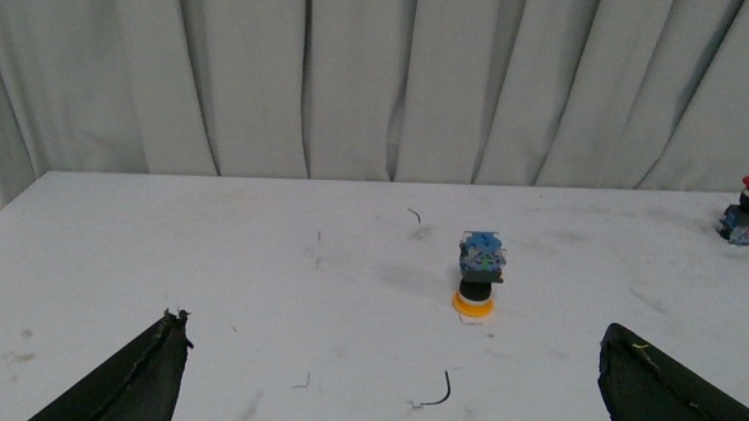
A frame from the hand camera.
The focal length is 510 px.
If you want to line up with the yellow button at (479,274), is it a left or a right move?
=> right
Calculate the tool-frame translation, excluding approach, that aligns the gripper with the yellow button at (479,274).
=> right by 4.5 in, down by 8.1 in
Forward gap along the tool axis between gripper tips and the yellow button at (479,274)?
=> 11.3 in
